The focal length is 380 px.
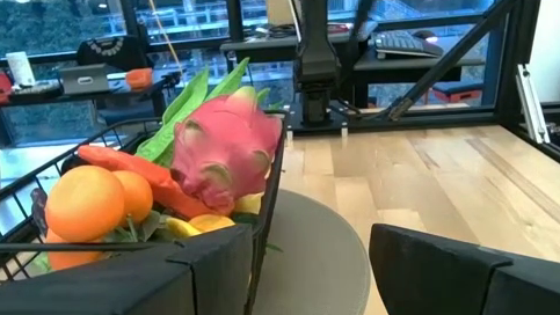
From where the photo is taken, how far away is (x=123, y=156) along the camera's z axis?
0.277 m

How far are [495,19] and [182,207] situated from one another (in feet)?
2.192

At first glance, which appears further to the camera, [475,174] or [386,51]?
[386,51]

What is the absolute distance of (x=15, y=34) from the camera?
3454mm

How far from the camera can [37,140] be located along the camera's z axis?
3.559 metres

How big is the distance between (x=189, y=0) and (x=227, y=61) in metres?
2.411

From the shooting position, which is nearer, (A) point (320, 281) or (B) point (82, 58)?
(A) point (320, 281)

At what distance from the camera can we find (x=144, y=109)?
2.787 meters

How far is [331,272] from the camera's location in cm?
35.7

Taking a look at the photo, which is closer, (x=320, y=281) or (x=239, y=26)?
(x=320, y=281)

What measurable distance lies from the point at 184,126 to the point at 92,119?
139.77 inches

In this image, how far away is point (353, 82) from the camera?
1.184 m

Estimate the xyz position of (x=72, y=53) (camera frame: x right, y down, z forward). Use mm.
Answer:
(-1944, -968, 3524)

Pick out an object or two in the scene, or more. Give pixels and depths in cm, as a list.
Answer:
- carrot (150,173): 28.2 cm

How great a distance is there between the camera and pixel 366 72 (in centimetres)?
116.1

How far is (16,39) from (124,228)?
4135mm

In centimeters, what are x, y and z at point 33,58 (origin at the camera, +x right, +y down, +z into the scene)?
(-231.9, -92.8, 352.2)

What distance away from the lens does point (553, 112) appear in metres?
0.737
